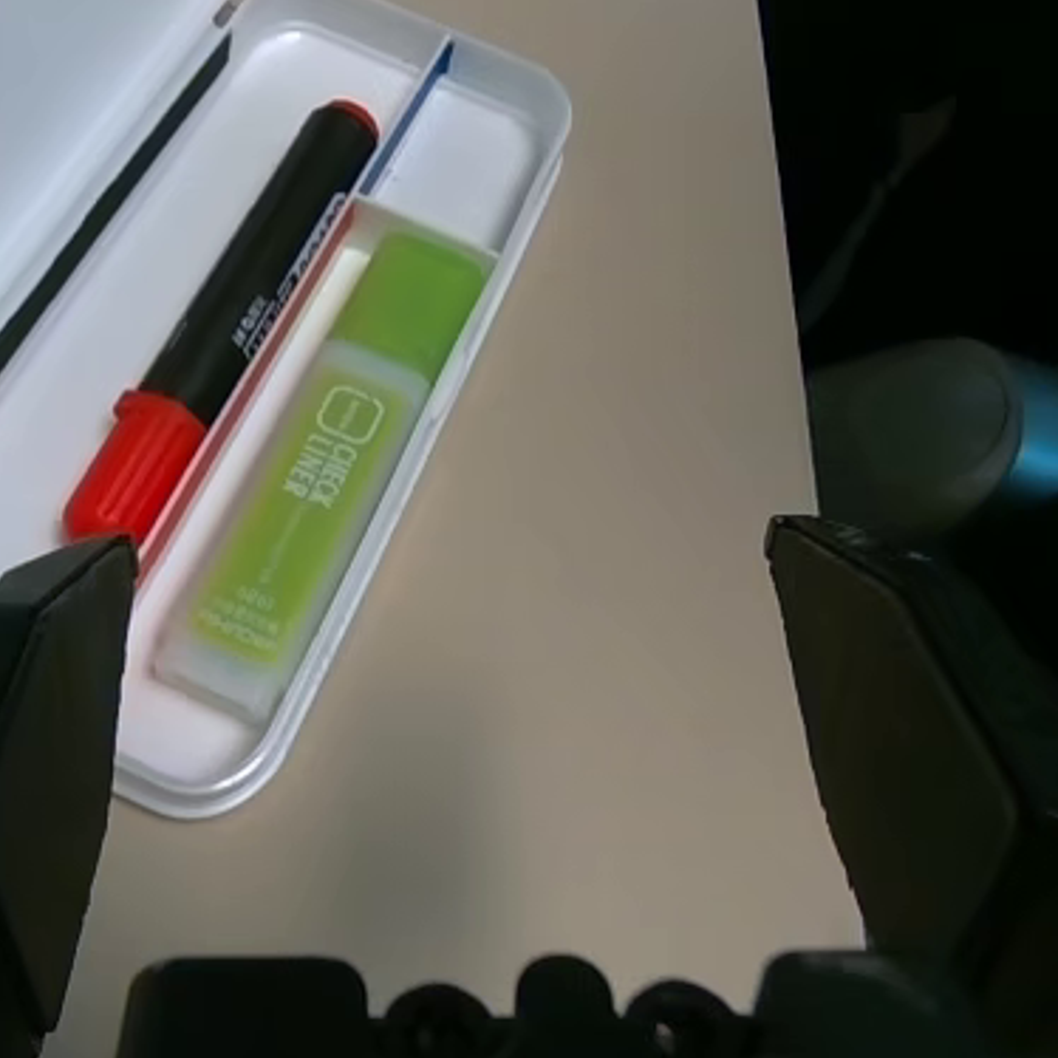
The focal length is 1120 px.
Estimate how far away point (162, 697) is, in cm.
20.5
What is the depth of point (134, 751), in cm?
19.9
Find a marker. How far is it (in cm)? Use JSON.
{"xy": [171, 408], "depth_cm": 21.9}
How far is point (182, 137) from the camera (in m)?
0.267
